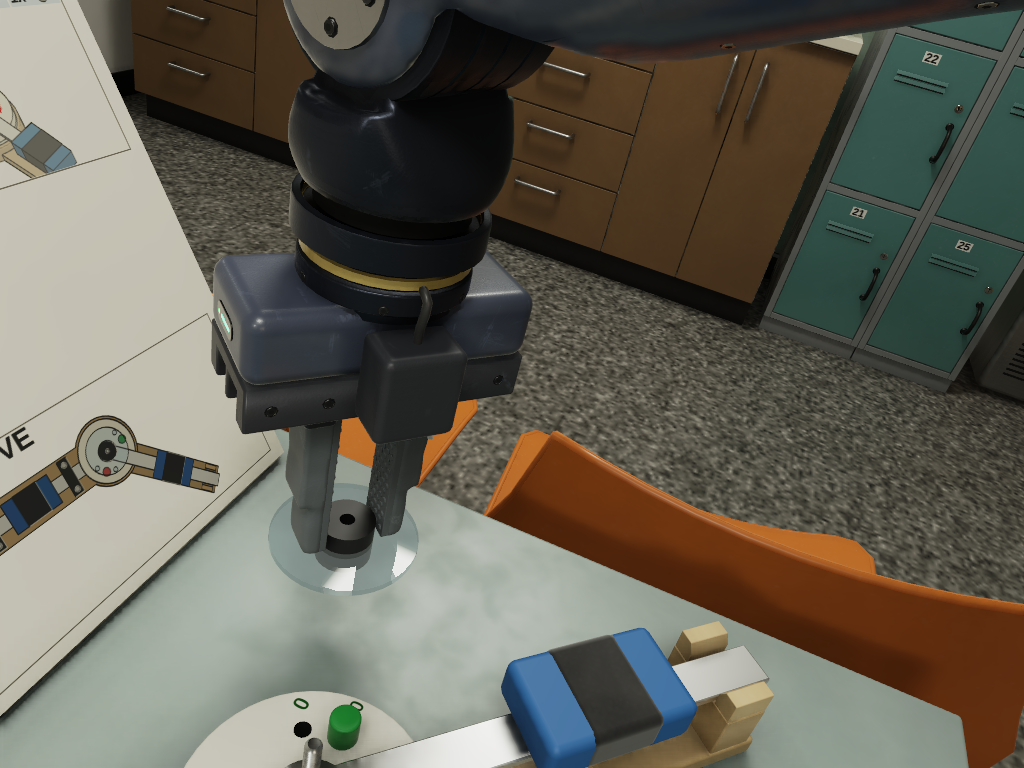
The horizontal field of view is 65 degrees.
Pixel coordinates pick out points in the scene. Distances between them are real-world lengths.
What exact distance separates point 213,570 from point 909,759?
35.7cm

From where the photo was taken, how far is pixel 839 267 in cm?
241.7

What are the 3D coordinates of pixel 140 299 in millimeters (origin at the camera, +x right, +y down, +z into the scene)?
(-183, -42, 395)

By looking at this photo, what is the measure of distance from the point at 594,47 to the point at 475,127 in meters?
0.067

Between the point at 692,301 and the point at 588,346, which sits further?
the point at 692,301

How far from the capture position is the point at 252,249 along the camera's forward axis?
7.628ft

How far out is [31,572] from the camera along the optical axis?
0.333 metres

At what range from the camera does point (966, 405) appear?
2.455 meters

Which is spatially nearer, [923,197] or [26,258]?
[26,258]

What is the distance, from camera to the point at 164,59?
110.28 inches

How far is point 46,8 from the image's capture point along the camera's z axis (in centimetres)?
36.5

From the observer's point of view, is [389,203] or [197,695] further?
[197,695]

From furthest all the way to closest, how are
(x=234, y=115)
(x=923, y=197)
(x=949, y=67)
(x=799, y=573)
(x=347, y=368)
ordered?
(x=234, y=115), (x=923, y=197), (x=949, y=67), (x=799, y=573), (x=347, y=368)

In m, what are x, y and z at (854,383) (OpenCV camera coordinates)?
(1.032, -0.002, 2.421)

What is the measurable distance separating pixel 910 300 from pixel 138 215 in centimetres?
242.4

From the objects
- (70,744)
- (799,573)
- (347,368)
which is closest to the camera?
(347,368)

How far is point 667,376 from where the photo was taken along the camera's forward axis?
222.2 cm

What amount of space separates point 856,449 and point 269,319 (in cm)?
211.0

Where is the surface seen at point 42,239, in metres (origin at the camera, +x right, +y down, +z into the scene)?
(-0.206, -0.063, 0.352)

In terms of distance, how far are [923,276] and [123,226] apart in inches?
94.99

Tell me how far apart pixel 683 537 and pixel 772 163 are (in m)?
2.017

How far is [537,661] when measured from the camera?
0.326 metres

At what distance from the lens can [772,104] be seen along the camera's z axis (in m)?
2.202
